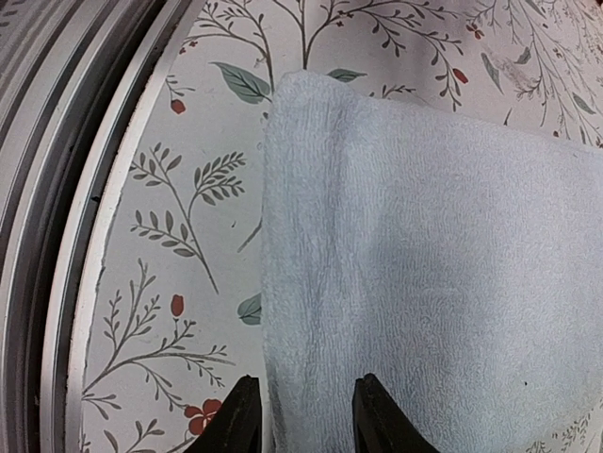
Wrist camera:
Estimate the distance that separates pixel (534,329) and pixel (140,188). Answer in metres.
0.196 metres.
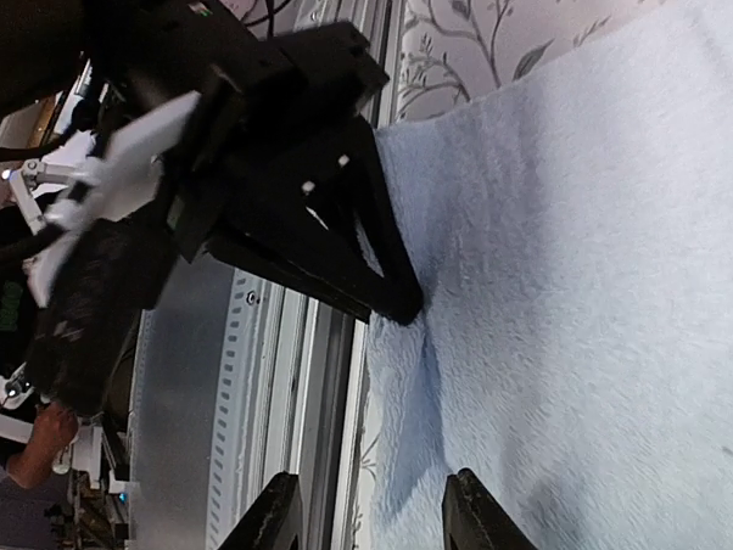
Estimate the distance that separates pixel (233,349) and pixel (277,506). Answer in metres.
0.236 metres.
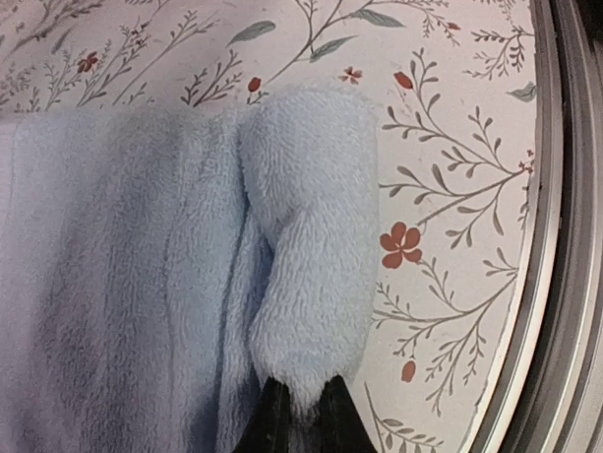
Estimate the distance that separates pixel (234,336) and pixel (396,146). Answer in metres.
0.099 metres.
